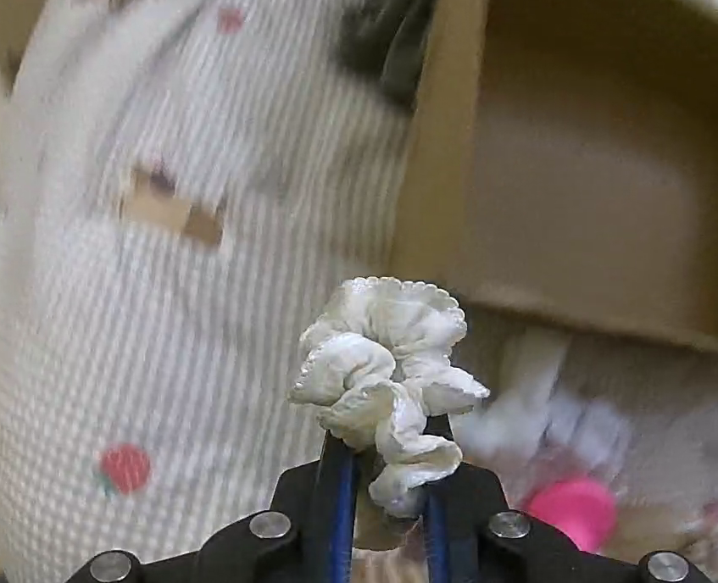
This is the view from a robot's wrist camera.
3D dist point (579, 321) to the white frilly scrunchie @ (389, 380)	0.136m
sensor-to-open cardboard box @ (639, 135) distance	0.322m
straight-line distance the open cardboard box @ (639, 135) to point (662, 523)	0.261m
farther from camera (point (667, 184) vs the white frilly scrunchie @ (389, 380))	point (667, 184)
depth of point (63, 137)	0.294m
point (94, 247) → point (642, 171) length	0.353m
